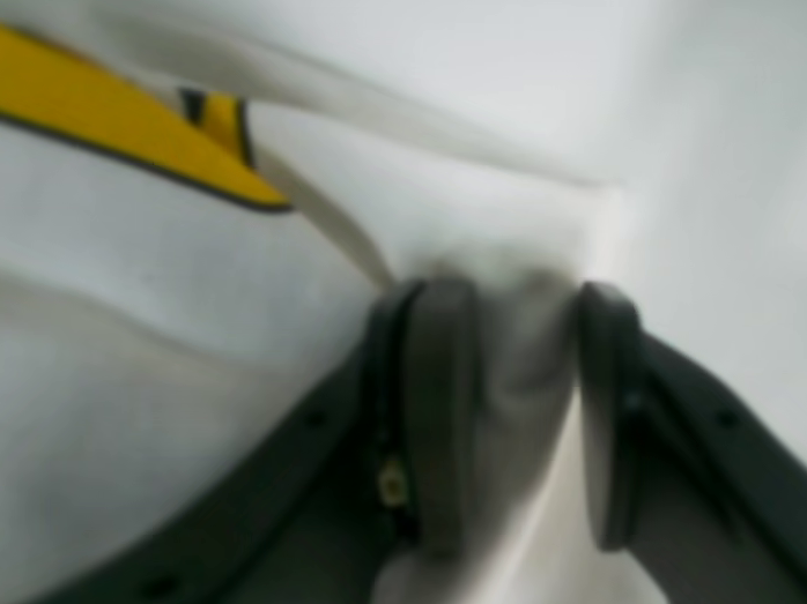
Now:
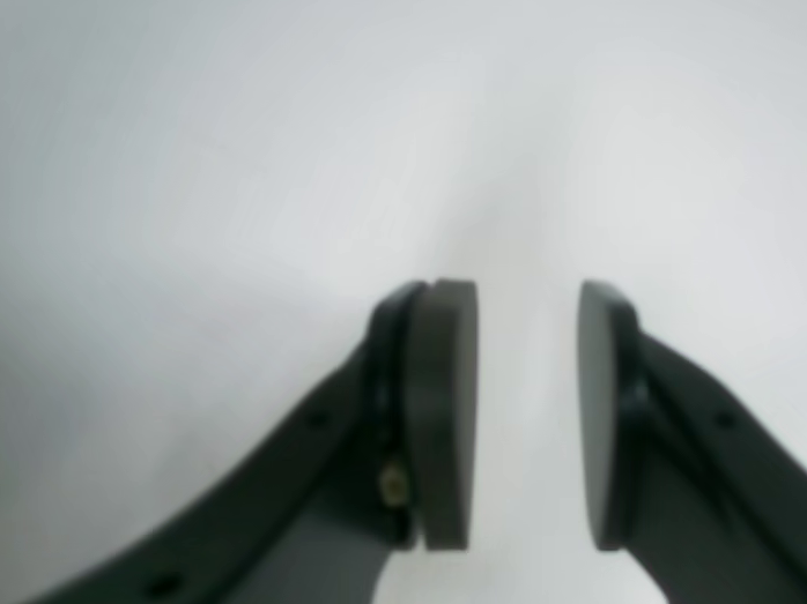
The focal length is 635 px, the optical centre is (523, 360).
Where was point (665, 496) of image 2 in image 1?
on the gripper
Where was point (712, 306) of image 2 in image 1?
hidden
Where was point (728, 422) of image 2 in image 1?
on the gripper
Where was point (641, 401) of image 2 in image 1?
on the gripper
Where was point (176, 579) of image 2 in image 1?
on the gripper
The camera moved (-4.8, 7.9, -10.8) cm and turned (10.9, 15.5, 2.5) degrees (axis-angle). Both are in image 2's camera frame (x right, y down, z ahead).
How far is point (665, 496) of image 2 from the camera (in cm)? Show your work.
In image 1: it moves with the camera, so can't triangulate
Estimated depth ≈ 8.4 cm
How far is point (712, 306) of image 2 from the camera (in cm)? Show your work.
In image 1: hidden, so can't triangulate
Estimated depth ≈ 24.4 cm
